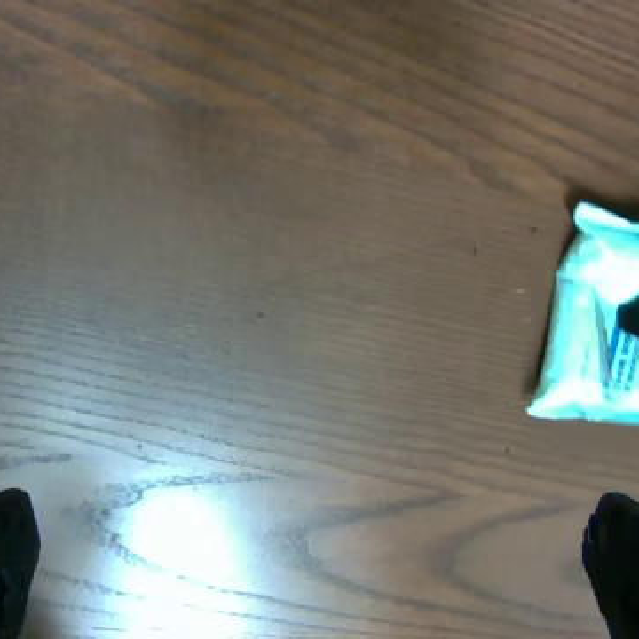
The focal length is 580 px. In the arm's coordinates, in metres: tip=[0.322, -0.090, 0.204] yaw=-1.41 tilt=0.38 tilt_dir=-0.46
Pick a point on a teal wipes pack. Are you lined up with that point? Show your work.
Teal wipes pack: at (609, 371)
Where the gripper would land: (210, 325)
Error right in the picture: about 0.232 m
Error up in the picture: about -0.031 m
Picture right, in the arm's axes = (cos(yaw), sin(yaw)) = (cos(-1.41), sin(-1.41)) = (0.160, -0.987)
Picture up, in the arm's axes = (-sin(yaw), cos(yaw)) = (0.987, 0.160)
Move = error right * picture right + error up * picture up = 0.232 * (0.160, -0.987) + (-0.031) * (0.987, 0.160) = (0.007, -0.234) m
New position = tip + move = (0.322, -0.090) + (0.007, -0.234) = (0.329, -0.324) m
Distance to move = sqrt(0.007^2 + (-0.234)^2) = 0.234 m
Lined up (within 0.02 m)? 0.234 >= 0.02, so no
